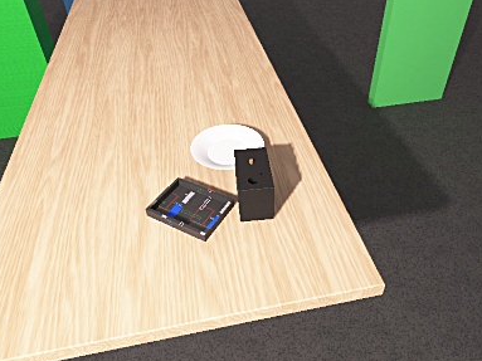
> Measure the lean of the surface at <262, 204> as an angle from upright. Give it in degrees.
~0 degrees.
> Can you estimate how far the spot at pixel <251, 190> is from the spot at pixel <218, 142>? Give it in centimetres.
~24 cm.
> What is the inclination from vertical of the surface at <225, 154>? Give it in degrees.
~90 degrees.
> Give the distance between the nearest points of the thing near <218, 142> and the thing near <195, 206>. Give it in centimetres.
~5 cm.
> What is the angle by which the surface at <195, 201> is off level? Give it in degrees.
~0 degrees.
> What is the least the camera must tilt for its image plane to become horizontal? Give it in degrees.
~47 degrees.
